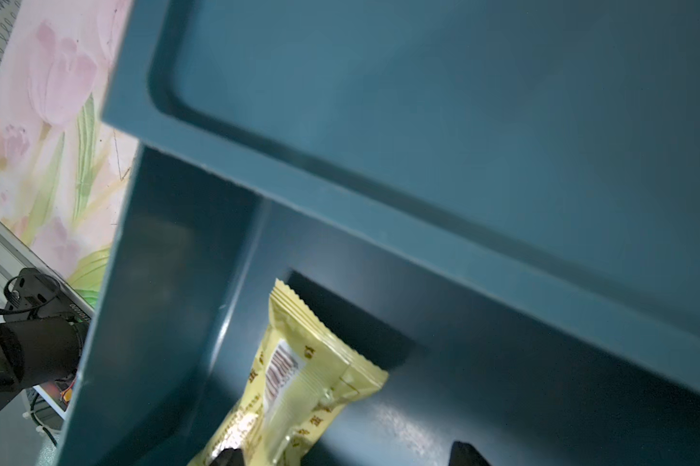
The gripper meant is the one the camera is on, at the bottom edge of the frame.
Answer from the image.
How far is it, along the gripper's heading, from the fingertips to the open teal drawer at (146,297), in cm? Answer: About 2.3 cm
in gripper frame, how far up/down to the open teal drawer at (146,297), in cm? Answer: Up 3.9 cm
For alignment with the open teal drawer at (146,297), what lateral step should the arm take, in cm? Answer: Left 6.1 cm
